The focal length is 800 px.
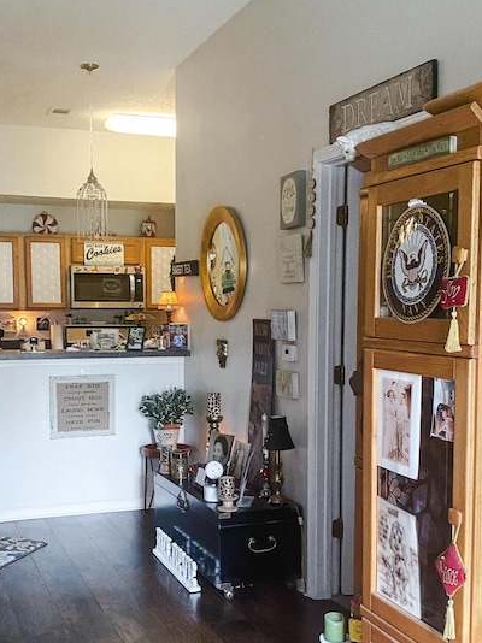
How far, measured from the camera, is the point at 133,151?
24.3 ft

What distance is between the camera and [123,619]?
3535mm

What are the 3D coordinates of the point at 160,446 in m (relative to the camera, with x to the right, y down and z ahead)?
(-0.53, 0.83, 5.25)

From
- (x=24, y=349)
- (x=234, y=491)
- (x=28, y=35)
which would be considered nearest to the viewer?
(x=234, y=491)

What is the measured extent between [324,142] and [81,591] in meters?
2.47

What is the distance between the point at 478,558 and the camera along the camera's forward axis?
1901mm

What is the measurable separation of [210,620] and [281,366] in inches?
53.2

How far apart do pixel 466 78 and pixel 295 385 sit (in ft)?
5.70

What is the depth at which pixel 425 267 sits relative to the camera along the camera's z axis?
2043mm

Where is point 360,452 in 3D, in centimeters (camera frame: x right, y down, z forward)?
(40, 44, 270)

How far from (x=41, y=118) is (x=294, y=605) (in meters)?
4.71

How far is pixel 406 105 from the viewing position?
312 centimetres

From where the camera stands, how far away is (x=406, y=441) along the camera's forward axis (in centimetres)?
212

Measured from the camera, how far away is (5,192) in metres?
6.98

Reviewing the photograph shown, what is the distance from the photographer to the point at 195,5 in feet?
14.9

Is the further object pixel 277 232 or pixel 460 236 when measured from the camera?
pixel 277 232

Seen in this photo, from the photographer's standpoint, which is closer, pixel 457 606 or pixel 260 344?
pixel 457 606

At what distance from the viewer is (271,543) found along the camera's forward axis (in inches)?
154

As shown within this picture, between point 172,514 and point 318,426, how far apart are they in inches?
43.4

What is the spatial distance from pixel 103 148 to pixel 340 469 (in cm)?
445

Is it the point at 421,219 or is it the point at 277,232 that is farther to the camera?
the point at 277,232

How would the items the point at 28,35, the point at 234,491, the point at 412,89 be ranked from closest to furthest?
the point at 412,89 < the point at 234,491 < the point at 28,35

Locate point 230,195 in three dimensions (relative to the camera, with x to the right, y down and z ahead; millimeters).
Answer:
(-65, -745, 4858)
